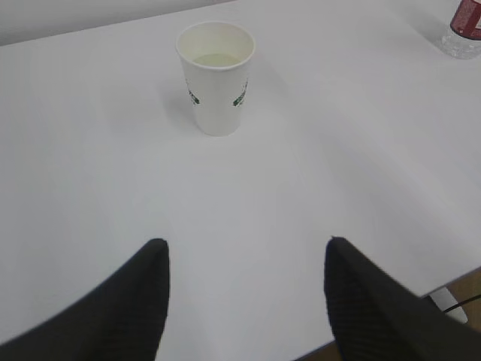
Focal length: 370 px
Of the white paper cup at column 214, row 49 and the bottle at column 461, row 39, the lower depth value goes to the white paper cup.
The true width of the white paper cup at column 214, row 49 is 0.07 m.
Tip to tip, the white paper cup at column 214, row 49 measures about 0.12 m.
